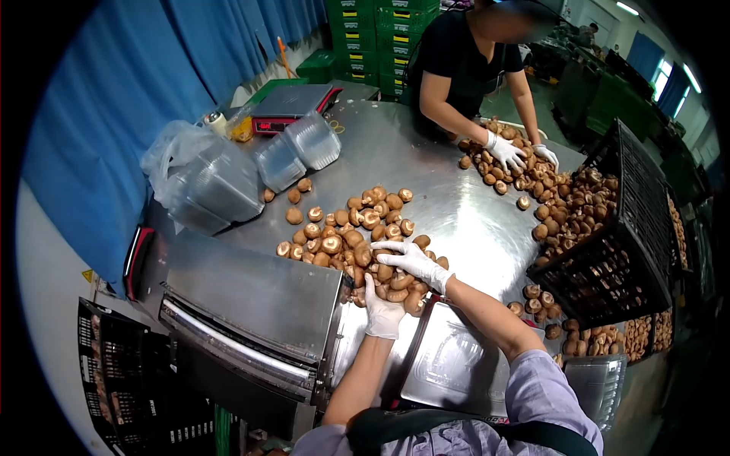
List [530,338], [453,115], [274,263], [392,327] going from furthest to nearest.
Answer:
[453,115] → [274,263] → [392,327] → [530,338]

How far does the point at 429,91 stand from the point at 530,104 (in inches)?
17.10

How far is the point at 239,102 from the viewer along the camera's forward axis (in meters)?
1.389

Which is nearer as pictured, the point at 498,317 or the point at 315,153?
the point at 498,317

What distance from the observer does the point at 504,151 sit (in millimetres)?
625

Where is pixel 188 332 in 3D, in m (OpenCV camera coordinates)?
(-0.447, 0.239, 0.394)

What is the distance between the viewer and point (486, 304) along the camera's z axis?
357mm

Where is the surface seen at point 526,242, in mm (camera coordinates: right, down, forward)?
(469, 26, 603)

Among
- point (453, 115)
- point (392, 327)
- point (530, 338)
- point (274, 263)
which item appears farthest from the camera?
point (453, 115)

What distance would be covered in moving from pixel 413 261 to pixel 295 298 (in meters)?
0.236

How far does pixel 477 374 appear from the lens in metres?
0.384

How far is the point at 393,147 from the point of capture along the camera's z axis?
76.2cm

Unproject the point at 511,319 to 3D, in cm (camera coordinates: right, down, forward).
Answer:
(22.9, 14.1, 31.8)

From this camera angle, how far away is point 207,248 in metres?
0.475

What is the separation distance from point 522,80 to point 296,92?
2.928ft

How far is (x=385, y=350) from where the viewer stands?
0.390m

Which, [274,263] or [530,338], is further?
[274,263]

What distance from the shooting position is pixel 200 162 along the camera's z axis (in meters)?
0.567

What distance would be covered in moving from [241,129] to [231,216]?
0.459 metres

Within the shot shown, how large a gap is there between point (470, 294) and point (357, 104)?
0.844m

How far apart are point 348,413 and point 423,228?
499 mm

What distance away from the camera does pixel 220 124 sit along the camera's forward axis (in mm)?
776
